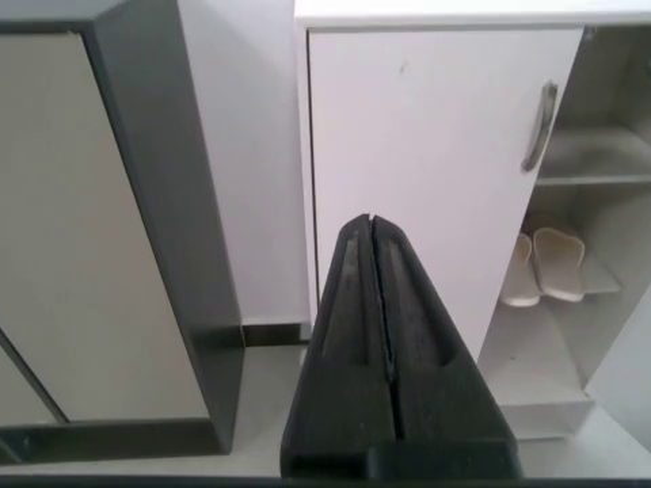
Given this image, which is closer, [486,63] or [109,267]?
[486,63]

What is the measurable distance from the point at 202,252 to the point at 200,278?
0.042m

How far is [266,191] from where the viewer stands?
0.753m

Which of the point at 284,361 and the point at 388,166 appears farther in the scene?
the point at 284,361

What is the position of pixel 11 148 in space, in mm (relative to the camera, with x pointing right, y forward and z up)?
(-289, 412, 88)

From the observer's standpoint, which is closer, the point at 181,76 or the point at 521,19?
the point at 521,19

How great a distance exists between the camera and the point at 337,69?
0.375 meters

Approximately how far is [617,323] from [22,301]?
806mm

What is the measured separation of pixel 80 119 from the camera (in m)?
0.399

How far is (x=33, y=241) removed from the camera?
0.478 m

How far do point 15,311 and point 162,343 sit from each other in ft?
0.574

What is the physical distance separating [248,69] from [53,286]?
0.377 metres

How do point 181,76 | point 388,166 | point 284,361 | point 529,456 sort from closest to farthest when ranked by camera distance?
point 388,166
point 181,76
point 529,456
point 284,361

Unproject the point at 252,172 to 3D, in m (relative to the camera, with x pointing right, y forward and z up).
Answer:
(-0.119, 0.730, 0.116)

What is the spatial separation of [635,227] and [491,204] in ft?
0.978

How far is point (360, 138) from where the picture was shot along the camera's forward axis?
1.359 feet

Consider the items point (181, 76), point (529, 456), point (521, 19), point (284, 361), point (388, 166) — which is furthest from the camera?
point (284, 361)

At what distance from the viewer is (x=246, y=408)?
86.8 centimetres

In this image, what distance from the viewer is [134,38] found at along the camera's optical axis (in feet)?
1.434

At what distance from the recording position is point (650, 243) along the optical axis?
0.582 meters

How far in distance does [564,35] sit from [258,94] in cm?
41.5

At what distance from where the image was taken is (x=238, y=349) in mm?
896

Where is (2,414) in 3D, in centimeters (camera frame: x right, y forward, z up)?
(-49.3, 67.7, -26.0)
